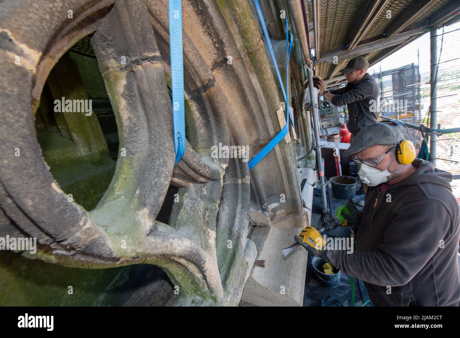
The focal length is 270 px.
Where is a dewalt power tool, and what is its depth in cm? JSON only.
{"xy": [316, 234], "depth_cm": 118.0}
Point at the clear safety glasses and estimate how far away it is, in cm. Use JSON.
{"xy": [372, 161], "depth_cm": 103.0}
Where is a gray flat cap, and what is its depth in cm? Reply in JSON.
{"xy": [376, 136], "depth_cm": 100.8}
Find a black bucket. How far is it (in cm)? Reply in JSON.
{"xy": [325, 277], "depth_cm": 148.9}
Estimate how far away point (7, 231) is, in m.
0.454
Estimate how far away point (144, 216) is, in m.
0.595
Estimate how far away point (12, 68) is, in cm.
42.6
